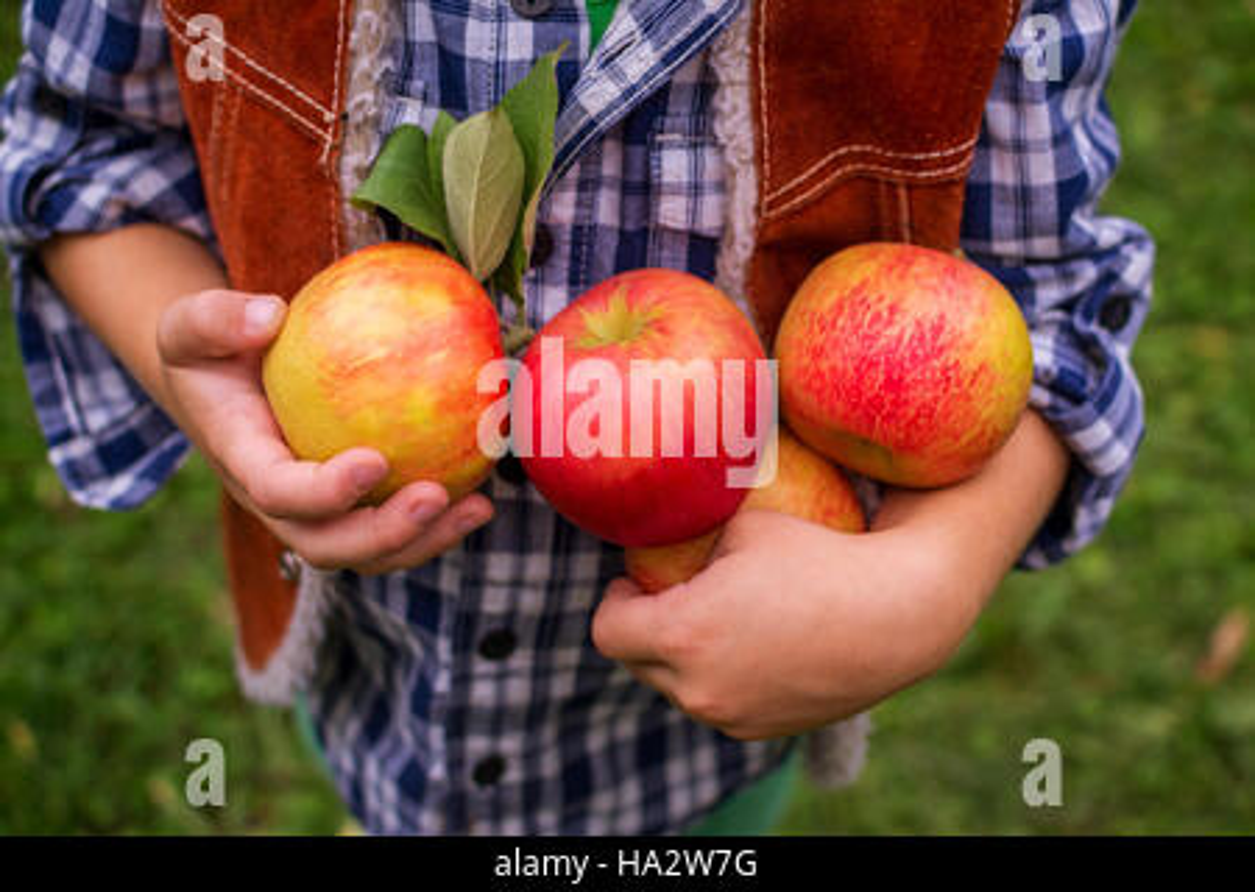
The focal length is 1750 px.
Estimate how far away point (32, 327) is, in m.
0.651
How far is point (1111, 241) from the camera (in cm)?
57.6
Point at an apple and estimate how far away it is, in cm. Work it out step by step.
Location: (642, 408)
Opposite edges: (606, 539), (684, 274)
Apparent size = √((684 − 606)² + (539 − 274)²) = 276 px
Physical size ≈ 7.8 cm
Distance from the camera = focal length × physical size / apparent size = 1750 × 7.8 / 276 = 49.5 cm
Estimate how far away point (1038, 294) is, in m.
0.566
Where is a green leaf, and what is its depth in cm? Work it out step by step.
Location: (536, 157)
Opposite edges: (520, 308), (542, 57)
Apparent size = √((542 − 520)² + (308 − 57)²) = 252 px
Physical size ≈ 7.0 cm
Distance from the camera = focal length × physical size / apparent size = 1750 × 7.0 / 252 = 48.6 cm
